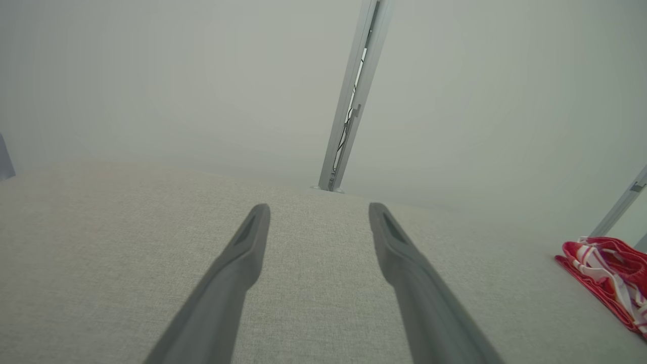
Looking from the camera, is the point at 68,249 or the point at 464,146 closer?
the point at 68,249

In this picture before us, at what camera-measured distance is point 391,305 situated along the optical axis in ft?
0.798

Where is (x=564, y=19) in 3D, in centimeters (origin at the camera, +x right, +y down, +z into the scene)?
(59.5, -39.0, 57.4)

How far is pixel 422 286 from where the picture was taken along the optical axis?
65mm

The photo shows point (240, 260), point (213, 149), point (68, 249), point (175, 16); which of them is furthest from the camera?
point (213, 149)

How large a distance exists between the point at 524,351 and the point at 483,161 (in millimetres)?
615

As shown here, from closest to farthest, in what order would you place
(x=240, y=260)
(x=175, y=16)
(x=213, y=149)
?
(x=240, y=260) → (x=175, y=16) → (x=213, y=149)

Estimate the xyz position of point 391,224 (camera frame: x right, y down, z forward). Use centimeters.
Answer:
(2.4, 1.7, 8.8)

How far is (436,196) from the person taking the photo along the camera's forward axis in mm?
782

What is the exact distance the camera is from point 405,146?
715 mm

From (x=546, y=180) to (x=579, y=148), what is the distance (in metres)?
0.126

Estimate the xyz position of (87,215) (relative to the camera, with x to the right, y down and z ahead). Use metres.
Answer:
(-0.264, 0.042, 0.272)

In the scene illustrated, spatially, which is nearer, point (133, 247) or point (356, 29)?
point (133, 247)

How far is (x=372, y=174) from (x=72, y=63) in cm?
83.1

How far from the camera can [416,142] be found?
71.0 cm

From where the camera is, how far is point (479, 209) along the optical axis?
2.625ft

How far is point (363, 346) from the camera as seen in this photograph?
0.203 meters

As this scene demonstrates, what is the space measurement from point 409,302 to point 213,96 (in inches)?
26.90

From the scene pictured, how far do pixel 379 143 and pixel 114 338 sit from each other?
2.156ft

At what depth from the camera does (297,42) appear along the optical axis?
586 millimetres

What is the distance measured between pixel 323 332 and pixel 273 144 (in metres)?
0.549

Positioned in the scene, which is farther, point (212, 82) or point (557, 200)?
point (557, 200)

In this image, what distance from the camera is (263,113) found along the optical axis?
2.148 ft
